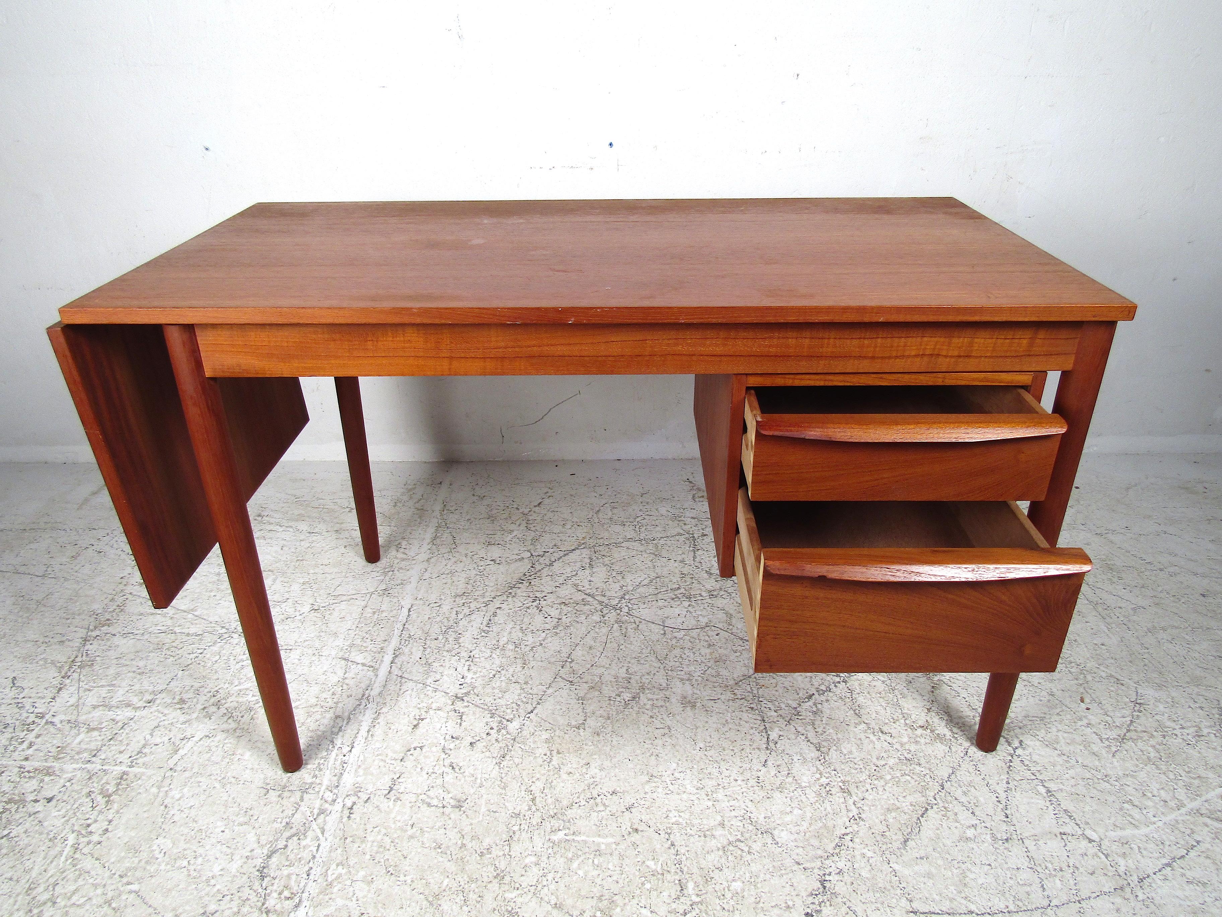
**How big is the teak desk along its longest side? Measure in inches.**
Approx. 47.3 inches

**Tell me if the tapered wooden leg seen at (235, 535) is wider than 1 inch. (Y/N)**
Y

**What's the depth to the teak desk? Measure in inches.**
Approx. 41.5 inches

